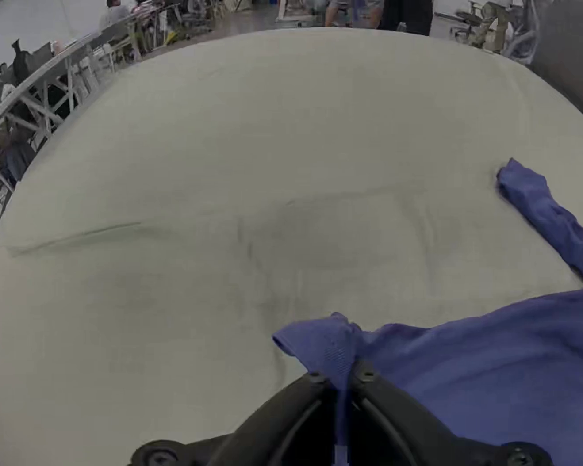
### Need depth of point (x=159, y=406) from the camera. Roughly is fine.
171 millimeters

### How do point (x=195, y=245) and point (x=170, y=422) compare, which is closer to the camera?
point (x=170, y=422)

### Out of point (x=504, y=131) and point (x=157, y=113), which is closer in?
point (x=504, y=131)

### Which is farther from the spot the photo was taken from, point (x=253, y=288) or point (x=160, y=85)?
point (x=160, y=85)

